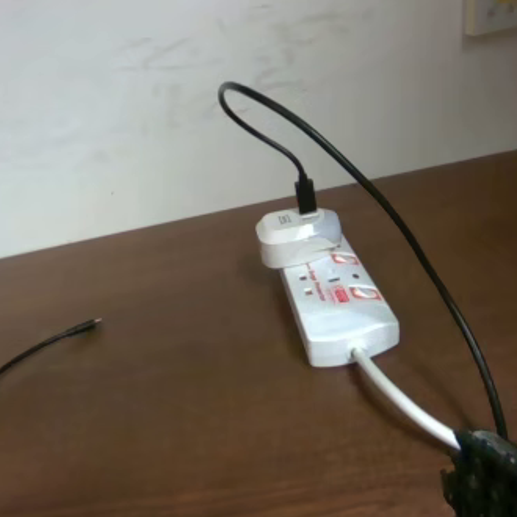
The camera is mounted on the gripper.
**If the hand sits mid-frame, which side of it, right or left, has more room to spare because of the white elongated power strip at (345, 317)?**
left

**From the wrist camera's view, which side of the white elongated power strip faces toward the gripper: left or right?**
left

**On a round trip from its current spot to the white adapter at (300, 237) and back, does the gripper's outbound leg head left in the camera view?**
no

